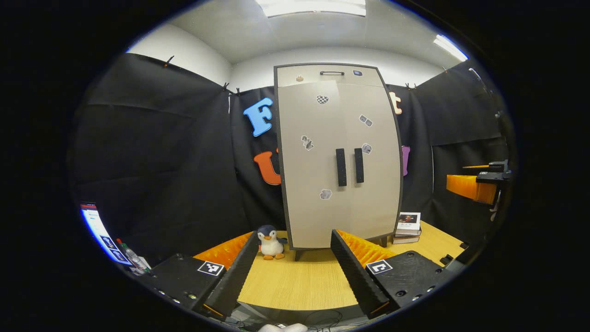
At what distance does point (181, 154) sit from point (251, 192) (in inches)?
25.39

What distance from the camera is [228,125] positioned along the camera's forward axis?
3.543 ft

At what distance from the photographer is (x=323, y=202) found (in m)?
0.53

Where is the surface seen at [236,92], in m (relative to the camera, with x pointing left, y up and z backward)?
(0.548, 0.812, -1.175)

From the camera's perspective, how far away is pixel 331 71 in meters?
0.53

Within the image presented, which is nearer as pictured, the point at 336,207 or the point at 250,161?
the point at 336,207

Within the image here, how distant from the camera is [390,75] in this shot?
1.04 metres

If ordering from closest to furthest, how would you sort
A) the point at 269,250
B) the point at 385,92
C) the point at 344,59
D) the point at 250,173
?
the point at 385,92
the point at 269,250
the point at 250,173
the point at 344,59

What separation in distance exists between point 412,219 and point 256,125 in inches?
54.09

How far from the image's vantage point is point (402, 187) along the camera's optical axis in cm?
50.9

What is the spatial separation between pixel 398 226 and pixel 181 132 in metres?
1.39

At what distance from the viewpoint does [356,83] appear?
20.58 inches

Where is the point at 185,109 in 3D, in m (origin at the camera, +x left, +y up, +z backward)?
(0.674, 0.404, -0.675)

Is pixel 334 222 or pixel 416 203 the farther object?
pixel 416 203

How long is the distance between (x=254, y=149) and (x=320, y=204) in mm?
809

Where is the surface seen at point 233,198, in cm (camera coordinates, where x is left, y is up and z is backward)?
(46.5, -28.4, -105.6)

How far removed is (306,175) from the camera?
0.53 m

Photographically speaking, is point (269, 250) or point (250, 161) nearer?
point (269, 250)

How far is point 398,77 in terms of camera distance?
101.6 centimetres

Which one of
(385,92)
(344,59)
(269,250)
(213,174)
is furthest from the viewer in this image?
(344,59)

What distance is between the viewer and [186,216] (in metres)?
0.66

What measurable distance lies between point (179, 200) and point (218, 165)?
0.42 meters

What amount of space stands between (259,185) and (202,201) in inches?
18.72
